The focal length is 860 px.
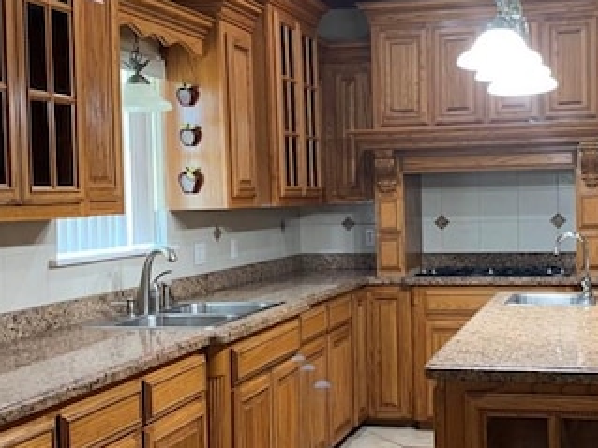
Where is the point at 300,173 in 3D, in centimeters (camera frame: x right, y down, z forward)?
(2, -27, 469)

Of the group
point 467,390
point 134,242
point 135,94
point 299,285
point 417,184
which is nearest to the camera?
point 467,390

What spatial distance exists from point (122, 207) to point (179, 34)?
3.07ft

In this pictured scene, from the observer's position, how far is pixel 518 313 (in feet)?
10.0

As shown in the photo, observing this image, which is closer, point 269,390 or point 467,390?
point 467,390

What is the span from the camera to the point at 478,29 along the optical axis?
15.4ft

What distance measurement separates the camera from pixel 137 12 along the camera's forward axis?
3.34 metres

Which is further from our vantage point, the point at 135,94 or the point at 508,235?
the point at 508,235

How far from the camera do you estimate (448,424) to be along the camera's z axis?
2.28 m

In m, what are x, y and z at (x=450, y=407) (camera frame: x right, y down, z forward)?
(0.41, 0.50, 2.28)

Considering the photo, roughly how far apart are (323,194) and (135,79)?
1.99 metres

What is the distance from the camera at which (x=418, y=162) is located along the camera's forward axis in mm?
4956

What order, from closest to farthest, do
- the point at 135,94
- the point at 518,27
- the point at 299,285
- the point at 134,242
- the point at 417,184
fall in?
the point at 518,27 → the point at 135,94 → the point at 134,242 → the point at 299,285 → the point at 417,184

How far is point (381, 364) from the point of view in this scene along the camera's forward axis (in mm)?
4864

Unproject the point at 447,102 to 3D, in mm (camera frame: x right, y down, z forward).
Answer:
(840, -692, 4793)

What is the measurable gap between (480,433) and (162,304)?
1.79 meters

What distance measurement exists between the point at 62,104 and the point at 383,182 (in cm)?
258

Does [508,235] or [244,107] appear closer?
[244,107]

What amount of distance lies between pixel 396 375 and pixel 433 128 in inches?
56.0

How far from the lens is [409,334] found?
4782 millimetres

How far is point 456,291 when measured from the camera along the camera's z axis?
4670mm

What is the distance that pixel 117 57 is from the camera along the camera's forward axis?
3052mm

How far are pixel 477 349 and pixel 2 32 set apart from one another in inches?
61.9
